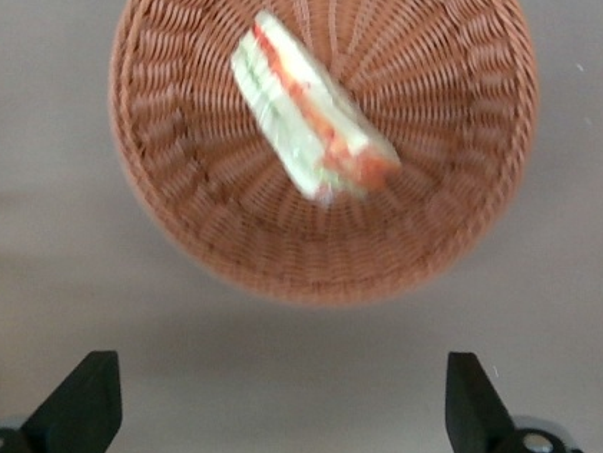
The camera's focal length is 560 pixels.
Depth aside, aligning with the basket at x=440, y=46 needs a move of 3.7 inches to the right and 4.3 inches up.
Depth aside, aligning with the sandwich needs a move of 0.1 inches to the right and 2.3 inches up.
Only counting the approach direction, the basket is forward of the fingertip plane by 10.4 inches.
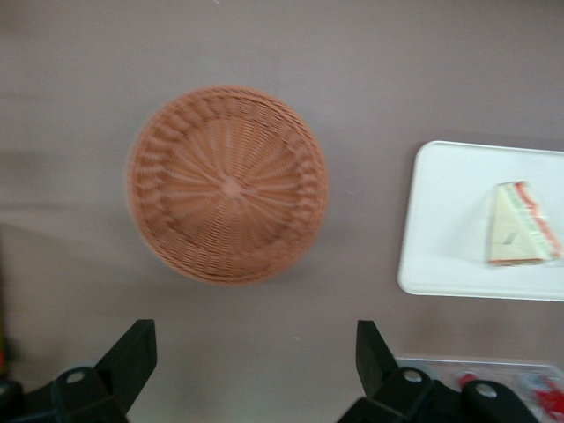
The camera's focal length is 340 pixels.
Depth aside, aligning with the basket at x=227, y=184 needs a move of 3.0 inches to the left and 1.5 inches up.
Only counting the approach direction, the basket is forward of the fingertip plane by 15.4 inches.
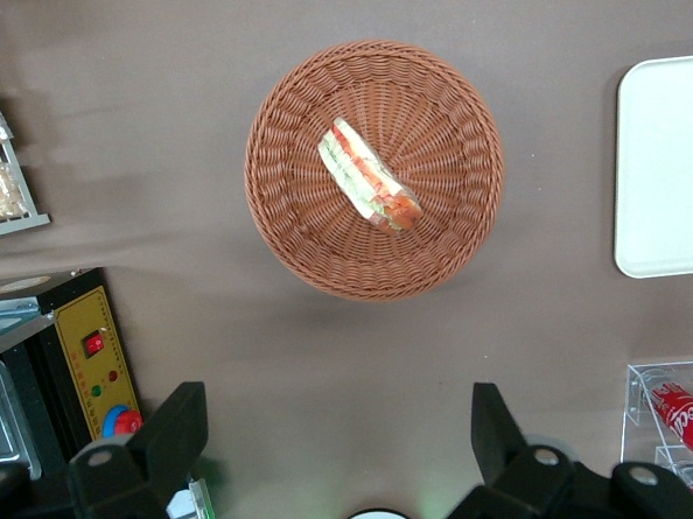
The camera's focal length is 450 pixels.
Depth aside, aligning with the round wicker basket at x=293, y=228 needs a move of 3.5 inches to the left and 0.3 inches up.
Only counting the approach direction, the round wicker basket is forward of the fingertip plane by 15.9 inches.
